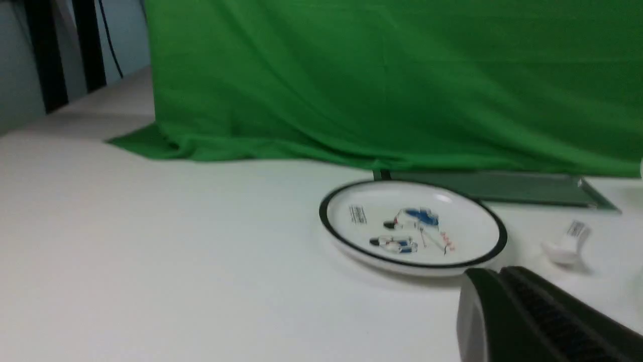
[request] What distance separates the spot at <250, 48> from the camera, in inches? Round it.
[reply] In this image, the depth of the spot at <250, 48> is roughly 24 in.
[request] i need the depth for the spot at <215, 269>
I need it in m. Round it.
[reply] The spot at <215, 269> has a depth from the camera of 0.41 m.
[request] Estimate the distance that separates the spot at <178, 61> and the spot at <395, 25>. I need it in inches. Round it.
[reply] The real-world distance between the spot at <178, 61> and the spot at <395, 25> is approximately 12 in.
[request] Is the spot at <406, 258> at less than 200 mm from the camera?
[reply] no
